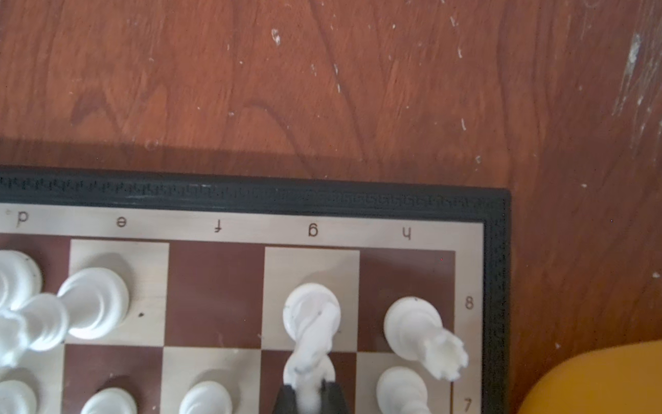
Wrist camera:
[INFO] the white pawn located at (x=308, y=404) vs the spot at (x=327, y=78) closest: The white pawn located at (x=308, y=404).
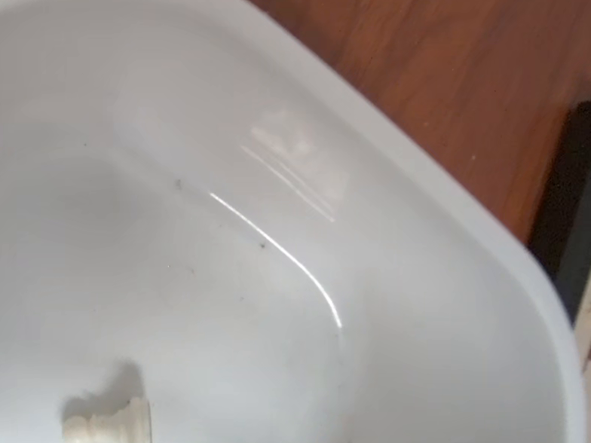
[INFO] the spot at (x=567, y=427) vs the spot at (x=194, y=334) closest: The spot at (x=567, y=427).
